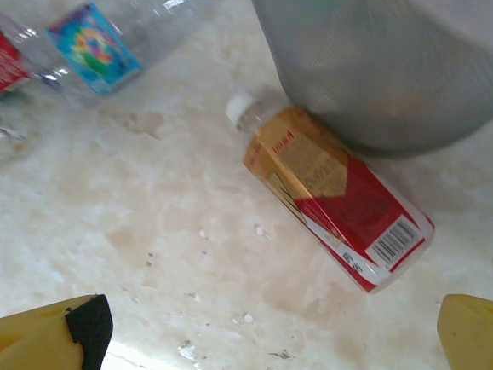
Moving the white cap located at (x=241, y=102) horizontally to reach the bottle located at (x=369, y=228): right or left?
right
In the camera frame, which vertical direction should the end effector take to avoid the white cap located at (x=241, y=102): down or up?
down
To be placed on the white cap located at (x=241, y=102), does the bottle have to go down or up in the frame?
up
